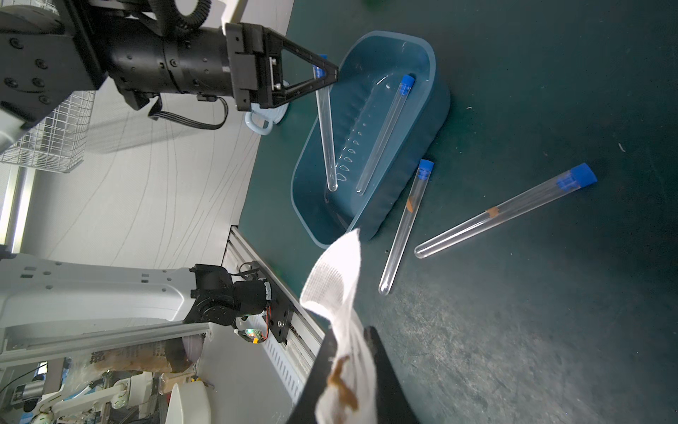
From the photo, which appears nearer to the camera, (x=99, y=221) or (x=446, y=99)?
(x=446, y=99)

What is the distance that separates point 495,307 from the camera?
21.2cm

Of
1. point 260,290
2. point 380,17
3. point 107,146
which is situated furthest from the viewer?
point 107,146

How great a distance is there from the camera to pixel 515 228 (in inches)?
8.34

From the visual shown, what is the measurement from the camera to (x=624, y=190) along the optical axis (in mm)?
169

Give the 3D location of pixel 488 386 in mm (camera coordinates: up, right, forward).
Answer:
(-145, 123, 206)

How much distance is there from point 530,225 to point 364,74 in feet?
0.886

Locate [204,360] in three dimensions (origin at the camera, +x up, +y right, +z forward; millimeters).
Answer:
(-407, -404, 676)

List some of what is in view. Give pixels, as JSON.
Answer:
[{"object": "white cloth", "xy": [334, 278]}]

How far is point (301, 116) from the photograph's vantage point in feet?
1.715

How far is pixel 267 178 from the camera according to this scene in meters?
0.591

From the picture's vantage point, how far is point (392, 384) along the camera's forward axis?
0.072 metres

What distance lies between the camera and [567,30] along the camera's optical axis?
21.0 cm

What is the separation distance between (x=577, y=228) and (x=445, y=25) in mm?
263

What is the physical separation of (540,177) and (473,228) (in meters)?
0.068

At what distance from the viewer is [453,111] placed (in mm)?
272

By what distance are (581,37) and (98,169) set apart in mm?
790

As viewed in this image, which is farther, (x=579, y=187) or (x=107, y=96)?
(x=107, y=96)
